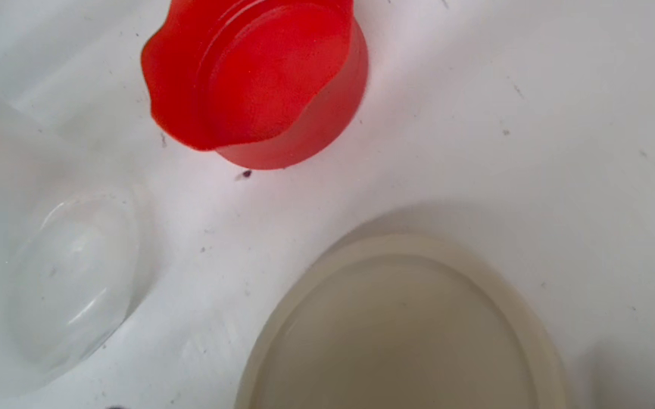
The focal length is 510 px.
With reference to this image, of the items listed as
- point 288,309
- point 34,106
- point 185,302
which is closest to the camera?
point 288,309

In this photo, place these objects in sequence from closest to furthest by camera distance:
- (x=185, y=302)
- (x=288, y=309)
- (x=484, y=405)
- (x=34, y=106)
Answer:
(x=484, y=405)
(x=288, y=309)
(x=185, y=302)
(x=34, y=106)

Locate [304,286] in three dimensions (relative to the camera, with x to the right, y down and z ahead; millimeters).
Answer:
(-6, 21, 150)

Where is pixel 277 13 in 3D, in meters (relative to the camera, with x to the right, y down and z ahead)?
(-0.018, -0.067, 0.187)

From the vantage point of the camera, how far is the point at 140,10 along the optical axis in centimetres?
23.1

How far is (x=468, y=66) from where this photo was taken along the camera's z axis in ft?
0.528

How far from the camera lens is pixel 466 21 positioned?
0.546ft

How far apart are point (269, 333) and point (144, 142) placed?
0.321 feet

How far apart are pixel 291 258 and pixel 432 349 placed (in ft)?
0.177

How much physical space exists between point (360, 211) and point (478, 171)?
1.51 inches

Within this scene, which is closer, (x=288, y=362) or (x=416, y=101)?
(x=288, y=362)

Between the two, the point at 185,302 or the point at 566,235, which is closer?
the point at 566,235

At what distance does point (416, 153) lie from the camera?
159 mm

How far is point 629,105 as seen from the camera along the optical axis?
0.451ft

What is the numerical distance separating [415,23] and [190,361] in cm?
12.8

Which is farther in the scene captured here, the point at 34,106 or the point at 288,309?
the point at 34,106

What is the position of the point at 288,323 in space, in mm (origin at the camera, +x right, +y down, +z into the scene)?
(-10, 29, 144)

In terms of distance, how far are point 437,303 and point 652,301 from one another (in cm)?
5.4

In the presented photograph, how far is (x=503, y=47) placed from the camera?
0.519ft

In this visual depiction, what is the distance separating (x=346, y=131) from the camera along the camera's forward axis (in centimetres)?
17.2

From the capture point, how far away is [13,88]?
24.9 cm

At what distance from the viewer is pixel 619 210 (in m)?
0.131

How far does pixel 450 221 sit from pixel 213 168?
87 millimetres
